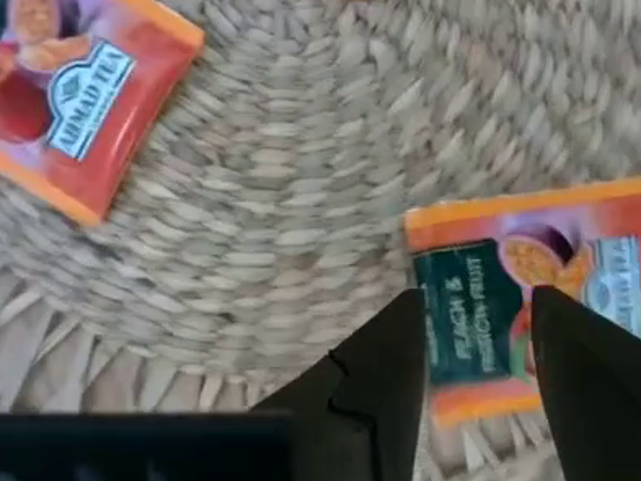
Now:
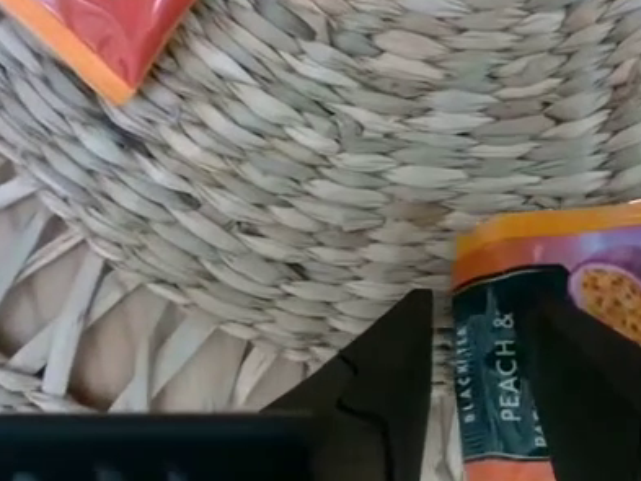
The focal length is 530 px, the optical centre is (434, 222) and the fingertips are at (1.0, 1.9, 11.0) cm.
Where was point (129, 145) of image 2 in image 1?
[103, 254]
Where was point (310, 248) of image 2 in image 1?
[233, 300]
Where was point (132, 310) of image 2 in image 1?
[118, 368]
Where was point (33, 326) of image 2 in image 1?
[47, 395]
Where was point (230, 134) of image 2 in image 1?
[168, 234]
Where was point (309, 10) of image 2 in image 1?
[206, 147]
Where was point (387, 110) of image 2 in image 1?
[266, 199]
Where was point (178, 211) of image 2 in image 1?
[141, 292]
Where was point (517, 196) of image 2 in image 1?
[362, 238]
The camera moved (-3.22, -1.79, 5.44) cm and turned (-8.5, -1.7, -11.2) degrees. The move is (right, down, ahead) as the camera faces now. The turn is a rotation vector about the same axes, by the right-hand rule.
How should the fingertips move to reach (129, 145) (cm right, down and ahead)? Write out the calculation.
Match in image 1: (103, 254)
Lens distortion: small
Without the rotation = (103, 254) rotated by (8.5, 1.7, 11.2) degrees = (129, 113)
Parallax in y = 113 − 145 = -32 px
Pixels from centre = 113 − 222 = -109 px
Depth = (focal length × move down − pixels from centre × move ahead) ÷ parallax = (530 × (-1.79) − (-109) × 5.44) ÷ (-32) = (-948.7 − (-592.96)) ÷ (-32) = -355.74 ÷ (-32) = 11.1 cm
Right of the camera = (x − centre x) × depth ÷ focal length = (129 − 434) × 11.1 ÷ 530 = -6.4 cm
Down from the camera = (y − centre y) × depth ÷ focal length = (145 − 222) × 11.1 ÷ 530 = -1.6 cm
Offset = (right, down, depth) − fingertips = (-6.4, -1.6, 11.1) − (1.0, 1.9, 11.0) = (-7.4, -3.5, 0.1) cm
Is that point where the fingertips would close? no
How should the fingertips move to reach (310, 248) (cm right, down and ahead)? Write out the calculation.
Match in image 1: (233, 300)
Lens distortion: small
Without the rotation = (233, 300) rotated by (8.5, 1.7, 11.2) degrees = (248, 183)
Parallax in y = 183 − 248 = -65 px
Pixels from centre = 183 − 222 = -39 px
Depth = (focal length × move down − pixels from centre × move ahead) ÷ parallax = (530 × (-1.79) − (-39) × 5.44) ÷ (-65) = (-948.7 − (-212.16)) ÷ (-65) = -736.54 ÷ (-65) = 11.3 cm
Right of the camera = (x − centre x) × depth ÷ focal length = (310 − 434) × 11.3 ÷ 530 = -2.6 cm
Down from the camera = (y − centre y) × depth ÷ focal length = (248 − 222) × 11.3 ÷ 530 = 0.6 cm
Offset = (right, down, depth) − fingertips = (-2.6, 0.6, 11.3) − (1.0, 1.9, 11.0) = (-3.6, -1.3, 0.3) cm
Is that point where the fingertips would close? maybe
